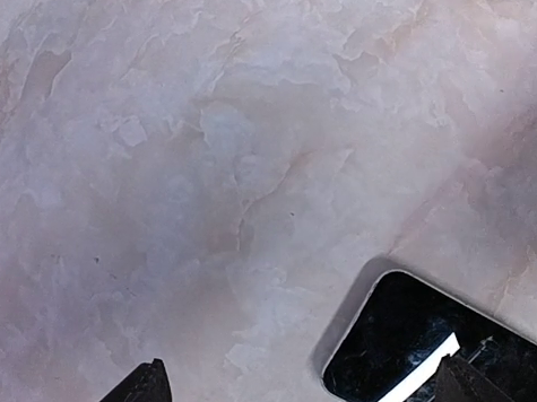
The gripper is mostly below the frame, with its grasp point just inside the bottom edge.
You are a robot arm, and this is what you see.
Looking at this photo, what's the depth of the phone at [403, 339]? [cm] Digits only. -> 18.5
The gripper must shift which way to line up with the phone at [403, 339], left or right? -> right
